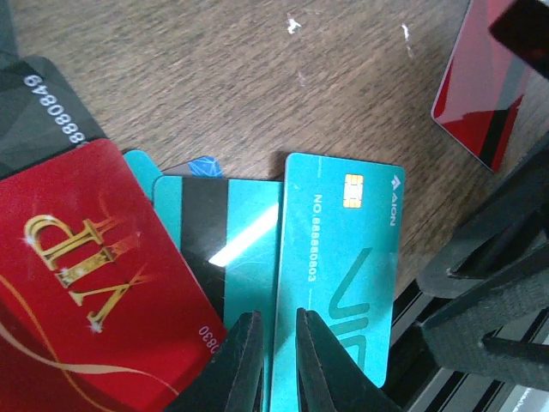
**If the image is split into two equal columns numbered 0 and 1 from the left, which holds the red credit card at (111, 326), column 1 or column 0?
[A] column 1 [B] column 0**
B

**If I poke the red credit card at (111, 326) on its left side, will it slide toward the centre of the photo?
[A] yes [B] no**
A

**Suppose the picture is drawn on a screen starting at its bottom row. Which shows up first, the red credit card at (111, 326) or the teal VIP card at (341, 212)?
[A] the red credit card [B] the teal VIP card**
A

